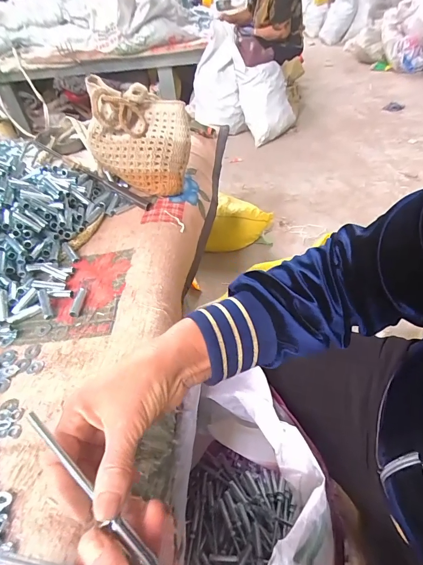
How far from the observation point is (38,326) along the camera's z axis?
0.432 m

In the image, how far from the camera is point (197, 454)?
0.779 metres

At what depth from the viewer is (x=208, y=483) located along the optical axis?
67.7cm

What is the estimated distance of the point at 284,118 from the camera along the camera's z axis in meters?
2.143

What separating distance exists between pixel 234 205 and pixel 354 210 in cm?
58.4

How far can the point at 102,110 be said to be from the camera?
1.899 ft

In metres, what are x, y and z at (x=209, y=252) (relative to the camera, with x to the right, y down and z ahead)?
(-0.010, -0.119, 1.352)

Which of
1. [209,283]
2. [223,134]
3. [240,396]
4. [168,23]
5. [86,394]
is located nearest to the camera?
[86,394]

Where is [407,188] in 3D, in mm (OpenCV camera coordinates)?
(959, -458, 1634)

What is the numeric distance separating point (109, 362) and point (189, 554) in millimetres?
449

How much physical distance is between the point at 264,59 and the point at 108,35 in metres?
0.924

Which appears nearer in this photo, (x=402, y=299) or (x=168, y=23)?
(x=402, y=299)

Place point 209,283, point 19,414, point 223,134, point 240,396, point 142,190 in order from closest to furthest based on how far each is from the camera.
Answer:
1. point 19,414
2. point 240,396
3. point 142,190
4. point 223,134
5. point 209,283

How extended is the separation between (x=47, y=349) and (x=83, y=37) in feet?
8.075

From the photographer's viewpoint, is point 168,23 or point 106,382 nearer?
point 106,382

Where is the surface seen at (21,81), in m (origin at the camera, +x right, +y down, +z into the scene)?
(-1.248, -1.317, 2.196)

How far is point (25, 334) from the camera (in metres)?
0.425

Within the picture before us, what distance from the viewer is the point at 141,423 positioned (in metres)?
0.235

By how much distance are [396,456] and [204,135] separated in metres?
0.803

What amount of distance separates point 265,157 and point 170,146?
149.9cm

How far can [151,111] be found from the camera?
0.598 m

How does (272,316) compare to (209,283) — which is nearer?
(272,316)

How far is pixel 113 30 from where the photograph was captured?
1.900 meters
